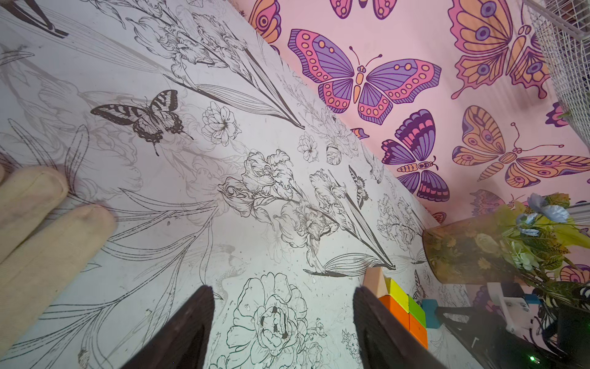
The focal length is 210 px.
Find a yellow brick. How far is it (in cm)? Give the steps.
Pixel: (396, 292)
Endpoints: (385, 281), (408, 305)
Span in the image = √((408 - 385)² + (305 - 281)²) = 33 px
Real span ≈ 6.1 cm
Distance from the camera = focal length · real span / span in the image = 210 · 6.1 / 33 = 38.8 cm
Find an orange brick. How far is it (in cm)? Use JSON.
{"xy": [414, 322], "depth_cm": 36.3}
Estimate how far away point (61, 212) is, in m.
0.161
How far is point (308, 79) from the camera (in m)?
0.504
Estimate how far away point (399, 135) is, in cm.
56.2
